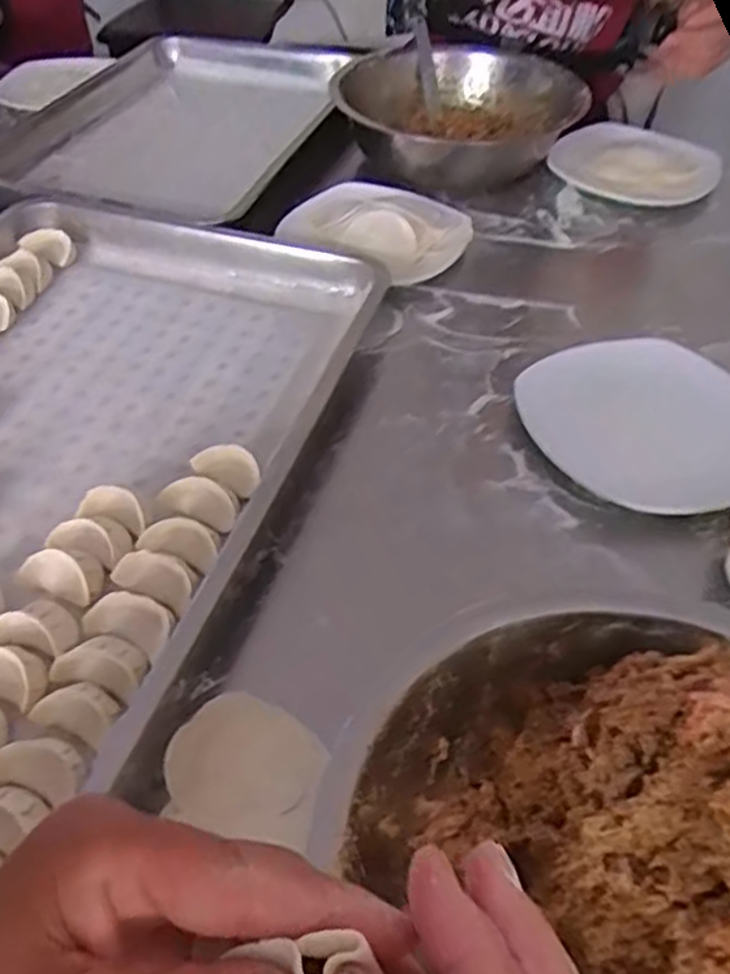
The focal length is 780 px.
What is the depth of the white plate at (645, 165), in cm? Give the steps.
Edges: (553, 146), (716, 186)
Physical span ≈ 19.8 cm
Span in the image = √((716 − 553)² + (186 − 146)²) = 168 px
Distance = focal length × physical span / span in the image = 780 × 19.8 / 168 = 91.9 cm
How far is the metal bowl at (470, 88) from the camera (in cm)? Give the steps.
Edges: (330, 94), (592, 102)
Physical span ≈ 32.1 cm
Span in the image = √((592 − 330)² + (102 − 94)²) = 262 px
Distance = focal length × physical span / span in the image = 780 × 32.1 / 262 = 95.6 cm
